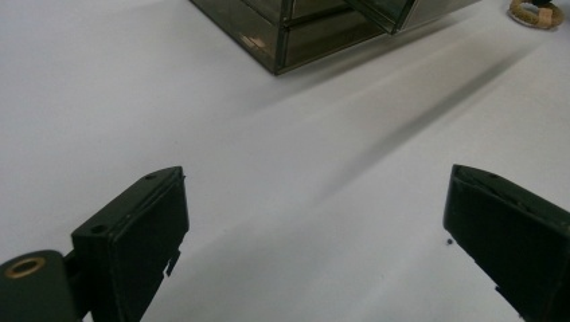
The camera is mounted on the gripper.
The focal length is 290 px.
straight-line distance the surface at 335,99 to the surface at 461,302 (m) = 0.134
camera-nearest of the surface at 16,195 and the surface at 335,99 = surface at 16,195
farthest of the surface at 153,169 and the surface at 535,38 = surface at 535,38
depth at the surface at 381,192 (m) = 0.157
